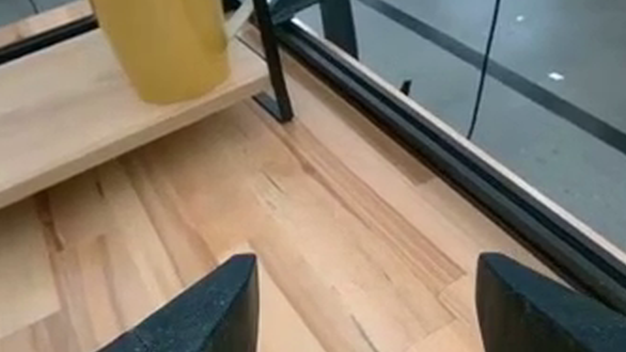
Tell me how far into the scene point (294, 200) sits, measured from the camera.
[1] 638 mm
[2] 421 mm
2
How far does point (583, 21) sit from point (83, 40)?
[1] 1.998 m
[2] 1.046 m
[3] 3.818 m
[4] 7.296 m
1
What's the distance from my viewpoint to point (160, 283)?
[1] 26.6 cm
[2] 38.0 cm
2
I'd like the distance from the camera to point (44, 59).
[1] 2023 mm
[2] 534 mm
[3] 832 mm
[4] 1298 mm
2
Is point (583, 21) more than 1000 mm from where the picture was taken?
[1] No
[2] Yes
2
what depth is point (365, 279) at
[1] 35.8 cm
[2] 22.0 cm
1
